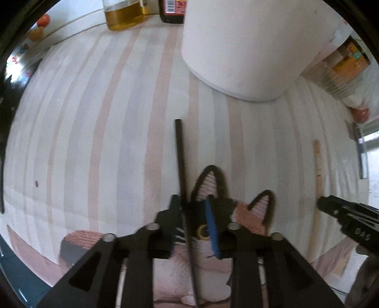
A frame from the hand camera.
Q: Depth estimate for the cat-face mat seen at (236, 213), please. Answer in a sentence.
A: From where the picture was taken, the cat-face mat seen at (236, 213) is about 123 millimeters away.
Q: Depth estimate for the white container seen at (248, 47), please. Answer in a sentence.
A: From where the picture was taken, the white container seen at (248, 47) is about 76 millimeters away.
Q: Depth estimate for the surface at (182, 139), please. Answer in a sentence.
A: From where the picture was taken, the surface at (182, 139) is about 131 millimeters away.
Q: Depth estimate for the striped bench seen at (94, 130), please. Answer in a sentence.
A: From where the picture was taken, the striped bench seen at (94, 130) is about 125 millimeters away.
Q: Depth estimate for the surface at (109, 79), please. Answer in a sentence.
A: From where the picture was taken, the surface at (109, 79) is about 137 millimeters away.
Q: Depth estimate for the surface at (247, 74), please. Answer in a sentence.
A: From where the picture was taken, the surface at (247, 74) is about 101 millimeters away.
